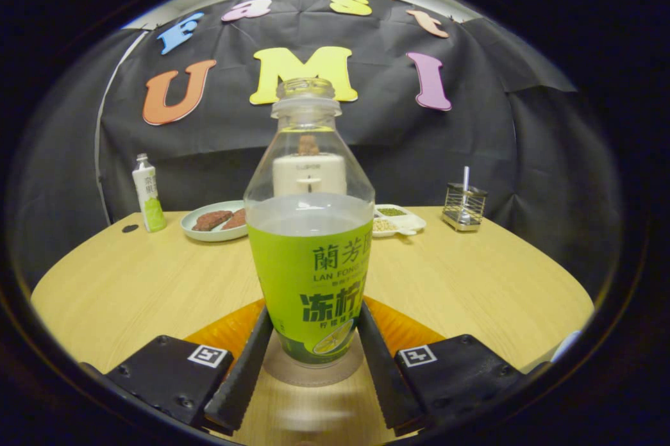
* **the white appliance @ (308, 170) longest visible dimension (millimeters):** 29
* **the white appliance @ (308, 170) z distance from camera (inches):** 3
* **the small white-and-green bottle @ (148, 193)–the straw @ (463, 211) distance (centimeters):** 71
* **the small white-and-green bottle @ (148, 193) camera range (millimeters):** 349
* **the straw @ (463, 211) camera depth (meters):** 0.36
